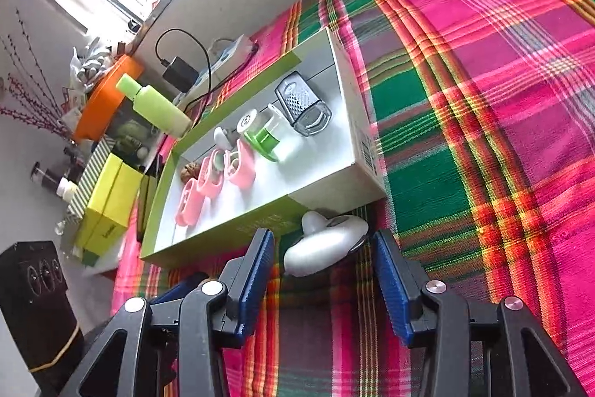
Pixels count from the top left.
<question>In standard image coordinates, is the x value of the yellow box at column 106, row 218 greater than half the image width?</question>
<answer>no</answer>
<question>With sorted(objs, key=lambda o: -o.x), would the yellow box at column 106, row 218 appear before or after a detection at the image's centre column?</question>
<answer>after</answer>
